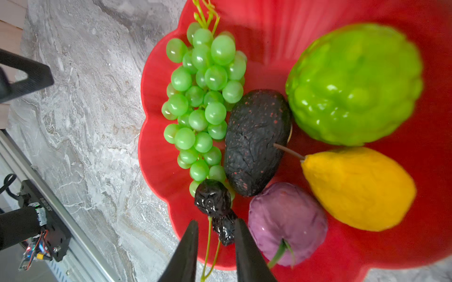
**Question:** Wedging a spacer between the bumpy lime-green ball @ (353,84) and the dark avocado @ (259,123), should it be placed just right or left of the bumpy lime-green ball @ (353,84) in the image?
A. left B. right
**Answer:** A

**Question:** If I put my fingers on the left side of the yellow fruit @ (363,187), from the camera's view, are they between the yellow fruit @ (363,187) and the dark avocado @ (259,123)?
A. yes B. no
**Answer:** A

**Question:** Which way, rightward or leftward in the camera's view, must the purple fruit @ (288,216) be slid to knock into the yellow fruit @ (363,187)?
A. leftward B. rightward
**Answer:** B

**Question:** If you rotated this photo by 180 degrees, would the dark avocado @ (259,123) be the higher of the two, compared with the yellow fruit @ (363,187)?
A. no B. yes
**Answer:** A

